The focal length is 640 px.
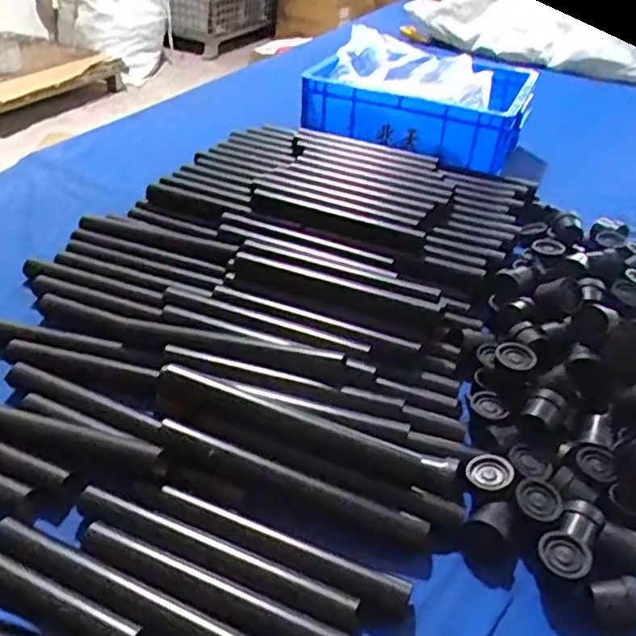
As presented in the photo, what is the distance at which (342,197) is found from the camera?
30.93 inches

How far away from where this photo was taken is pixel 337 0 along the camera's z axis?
100.29 inches

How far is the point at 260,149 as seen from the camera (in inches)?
35.68

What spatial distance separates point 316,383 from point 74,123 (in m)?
2.42

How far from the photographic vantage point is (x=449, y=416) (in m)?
0.56

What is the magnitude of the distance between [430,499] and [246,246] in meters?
0.34

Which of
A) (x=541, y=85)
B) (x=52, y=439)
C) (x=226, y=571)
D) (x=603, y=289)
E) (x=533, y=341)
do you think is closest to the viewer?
(x=226, y=571)

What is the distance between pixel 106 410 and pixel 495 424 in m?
0.33

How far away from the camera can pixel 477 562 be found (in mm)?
467

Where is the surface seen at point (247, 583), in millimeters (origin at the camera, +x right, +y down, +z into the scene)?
(-48, 181, 436)

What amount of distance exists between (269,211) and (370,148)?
0.21 m

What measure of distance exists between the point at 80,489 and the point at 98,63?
243.3cm

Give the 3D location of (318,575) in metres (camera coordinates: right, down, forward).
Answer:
(0.000, 0.180, 0.445)

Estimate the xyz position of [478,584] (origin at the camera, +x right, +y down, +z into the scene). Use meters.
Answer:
(0.116, 0.193, 0.461)

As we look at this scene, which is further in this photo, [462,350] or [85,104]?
[85,104]

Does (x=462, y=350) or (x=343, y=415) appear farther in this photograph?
(x=462, y=350)

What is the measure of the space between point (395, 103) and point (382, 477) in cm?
58.3

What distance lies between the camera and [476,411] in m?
0.56

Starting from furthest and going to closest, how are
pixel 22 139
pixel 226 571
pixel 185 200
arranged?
pixel 22 139 → pixel 185 200 → pixel 226 571

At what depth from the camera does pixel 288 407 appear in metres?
0.53

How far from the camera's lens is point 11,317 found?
652 mm

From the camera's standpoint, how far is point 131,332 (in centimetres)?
60.5

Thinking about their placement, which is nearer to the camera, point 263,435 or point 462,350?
point 263,435
